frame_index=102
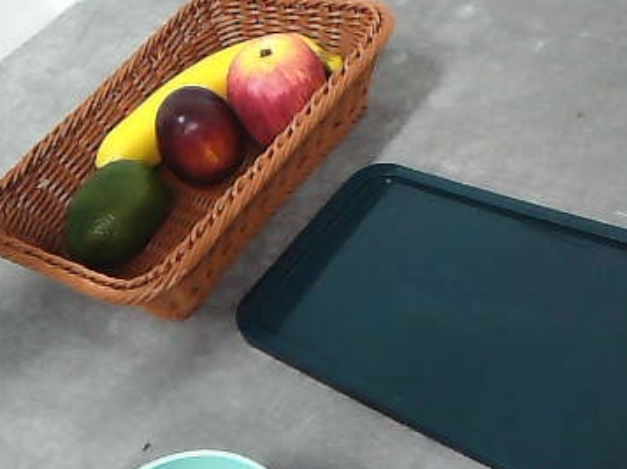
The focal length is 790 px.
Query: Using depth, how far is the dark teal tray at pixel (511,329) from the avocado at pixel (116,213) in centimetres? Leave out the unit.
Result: 26.6
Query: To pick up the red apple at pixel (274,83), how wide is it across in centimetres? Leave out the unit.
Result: 6.9
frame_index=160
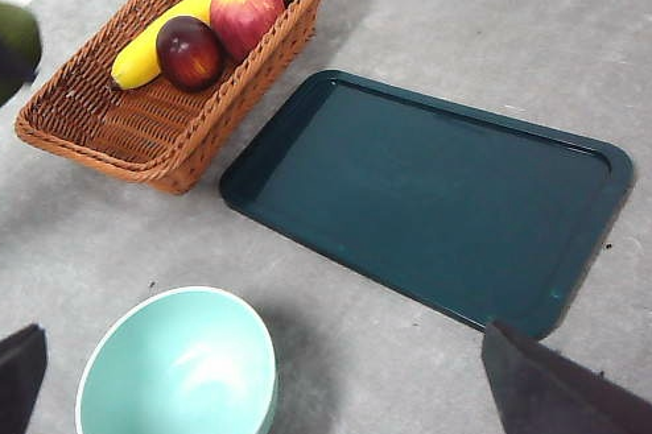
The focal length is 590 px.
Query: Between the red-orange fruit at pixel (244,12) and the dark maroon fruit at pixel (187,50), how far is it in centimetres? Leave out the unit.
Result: 6.0
